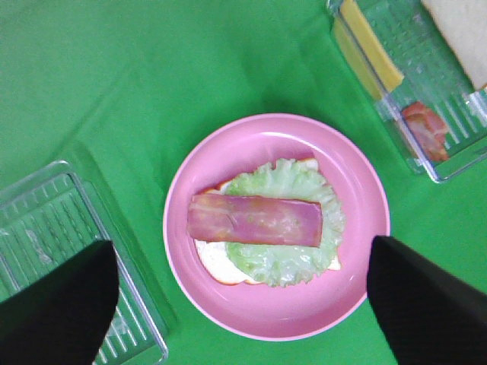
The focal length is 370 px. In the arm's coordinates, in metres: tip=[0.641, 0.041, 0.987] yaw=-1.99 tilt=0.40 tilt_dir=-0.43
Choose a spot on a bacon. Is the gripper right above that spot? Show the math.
Bacon: at (255, 220)
Spot straight below the gripper: (235, 210)
Offset right in the image ≈ 0.019 m
Offset up in the image ≈ -0.010 m
Image right, in the arm's axes = (cos(yaw), sin(yaw)) = (cos(-1.99), sin(-1.99)) = (-0.407, -0.913)
Image up, in the arm's axes = (-sin(yaw), cos(yaw)) = (0.913, -0.407)
Move = offset right × image right + offset up × image up = 0.019 × (-0.407, -0.913) + (-0.010) × (0.913, -0.407) = (-0.017, -0.013) m
Goal = tip + move = (0.641, 0.041) + (-0.017, -0.013) = (0.624, 0.028) m
Length of the move = √((-0.017)² + (-0.013)²) = 0.021 m
Lined up (within 0.02 m)? 0.021 ≥ 0.02, so no
